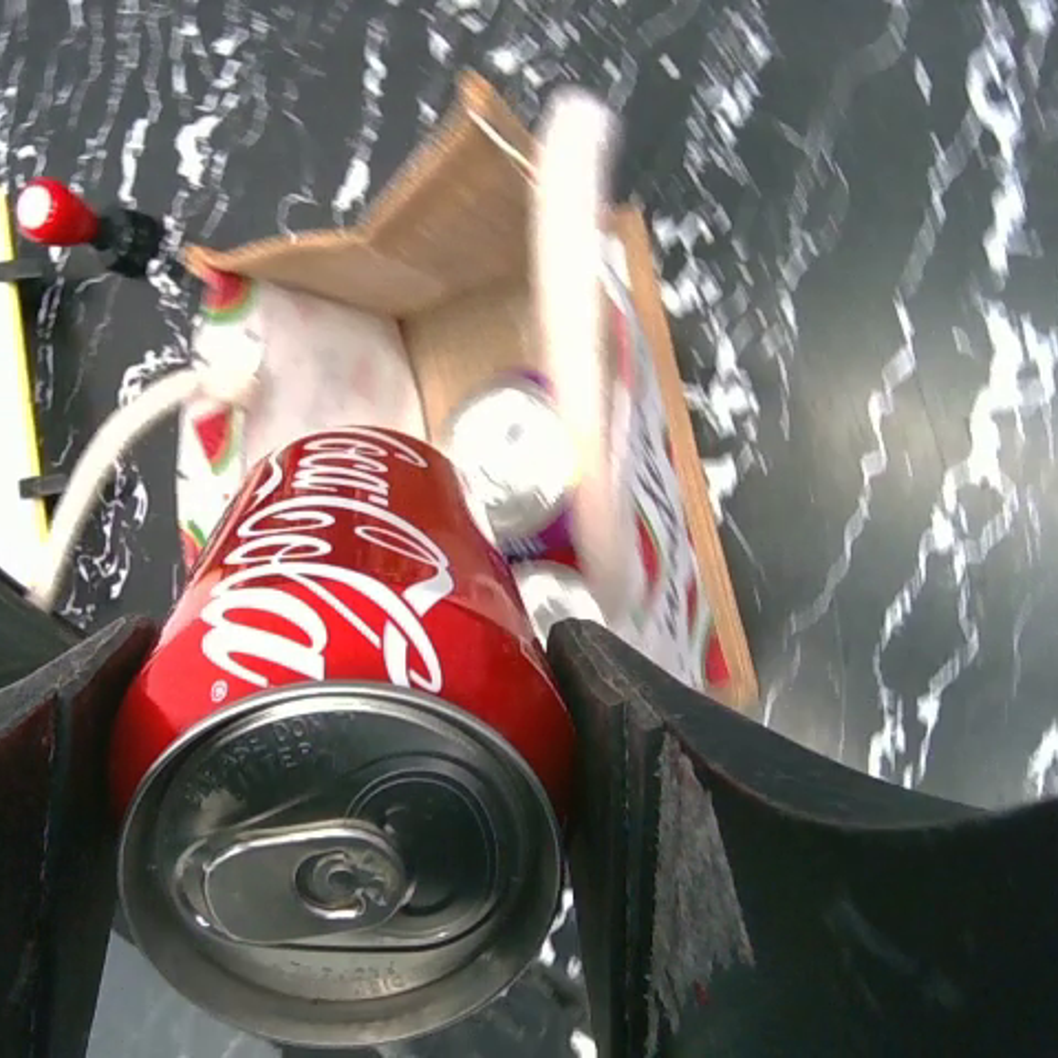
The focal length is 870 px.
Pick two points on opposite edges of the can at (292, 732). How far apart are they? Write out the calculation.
Real size ≈ 5.9 cm
Edges: (119, 717), (569, 757)
Apparent size = √((569 - 119)² + (757 - 717)²) = 452 px
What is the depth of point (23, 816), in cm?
9.4
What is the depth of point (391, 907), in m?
0.11
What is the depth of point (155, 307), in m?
0.54
